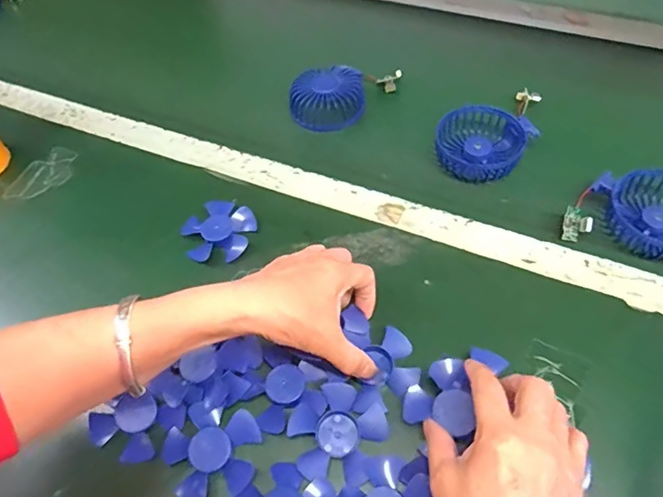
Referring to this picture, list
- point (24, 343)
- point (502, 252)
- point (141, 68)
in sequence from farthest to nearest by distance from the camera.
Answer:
point (141, 68)
point (502, 252)
point (24, 343)

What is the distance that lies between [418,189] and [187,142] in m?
0.26

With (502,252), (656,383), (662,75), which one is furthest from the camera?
(662,75)

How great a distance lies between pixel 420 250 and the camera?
1.493ft

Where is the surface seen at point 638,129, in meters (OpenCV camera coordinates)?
(0.354, -0.137, 0.570)

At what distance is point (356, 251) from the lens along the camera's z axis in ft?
1.51

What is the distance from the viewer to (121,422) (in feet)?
1.25

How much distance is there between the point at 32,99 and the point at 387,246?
19.43 inches

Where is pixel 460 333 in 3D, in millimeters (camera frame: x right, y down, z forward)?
(107, 70, 410)

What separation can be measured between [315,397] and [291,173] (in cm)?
24.3

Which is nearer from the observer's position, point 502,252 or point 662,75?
point 502,252

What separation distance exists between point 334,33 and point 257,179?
1.224ft

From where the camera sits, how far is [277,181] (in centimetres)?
51.8

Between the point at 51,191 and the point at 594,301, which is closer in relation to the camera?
the point at 594,301

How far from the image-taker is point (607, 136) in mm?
570

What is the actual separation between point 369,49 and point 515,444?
627mm

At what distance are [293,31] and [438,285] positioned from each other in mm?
562

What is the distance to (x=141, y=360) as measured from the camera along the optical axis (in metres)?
0.32

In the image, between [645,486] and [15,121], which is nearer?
[645,486]

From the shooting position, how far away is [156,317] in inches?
12.48

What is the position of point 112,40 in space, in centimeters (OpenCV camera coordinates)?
(-37.8, -35.9, 85.4)

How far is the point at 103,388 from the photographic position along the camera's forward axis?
0.32m

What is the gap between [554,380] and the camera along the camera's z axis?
380 millimetres
